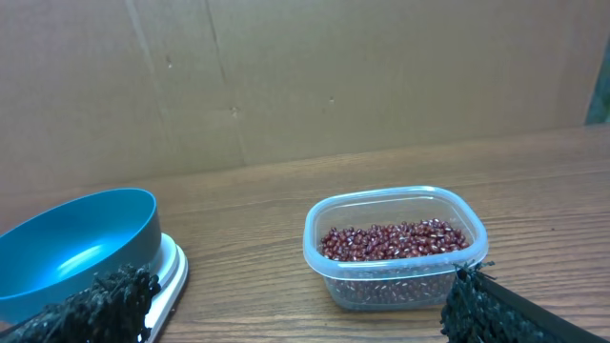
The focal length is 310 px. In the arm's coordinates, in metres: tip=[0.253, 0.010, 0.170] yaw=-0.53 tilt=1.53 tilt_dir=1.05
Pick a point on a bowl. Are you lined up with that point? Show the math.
Bowl: pixel (398, 284)
Spot straight below the gripper: below the image
Gap right in the image ≈ 0.059 m
Gap up in the image ≈ 0.120 m
Image right, in the arm's axes = (cos(yaw), sin(yaw)) = (cos(-0.53), sin(-0.53)) = (0.863, -0.506)
Image up, in the arm's axes = (-sin(yaw), cos(yaw)) = (0.506, 0.863)
Move = gap right × image right + gap up × image up = 0.059 × (0.863, -0.506) + 0.120 × (0.506, 0.863) = (0.112, 0.074) m
New position = tip + move = (0.253, 0.010) + (0.112, 0.074) = (0.365, 0.084) m
Length of the move = √(0.112² + 0.074²) = 0.134 m
Lined up (within 0.02 m)? 0.134 ≥ 0.02, so no
